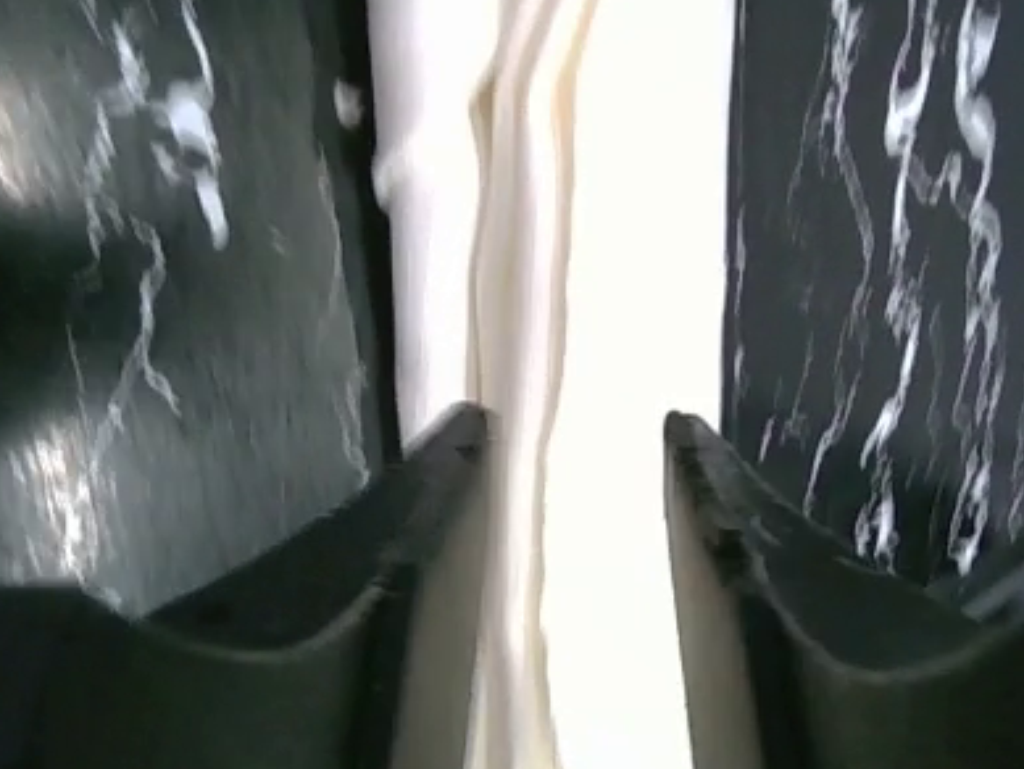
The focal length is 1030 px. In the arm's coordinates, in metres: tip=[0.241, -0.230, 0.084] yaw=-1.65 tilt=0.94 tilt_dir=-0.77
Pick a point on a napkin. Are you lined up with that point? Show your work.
Napkin: pixel (619, 132)
Spot straight below the gripper: (334, 340)
Offset right in the picture ≈ 0.066 m
Offset up in the picture ≈ 0.040 m
Picture right, in the arm's axes = (cos(yaw), sin(yaw)) = (cos(-1.65), sin(-1.65)) = (-0.079, -0.997)
Picture up, in the arm's axes = (-sin(yaw), cos(yaw)) = (0.997, -0.079)
Move = offset right × picture right + offset up × picture up = 0.066 × (-0.079, -0.997) + 0.040 × (0.997, -0.079) = (0.035, -0.069) m
Goal = tip + move = (0.241, -0.230) + (0.035, -0.069) = (0.276, -0.299) m
Distance to move = √(0.035² + (-0.069)²) = 0.077 m
Lined up (within 0.02 m)? 0.077 ≥ 0.02, so no
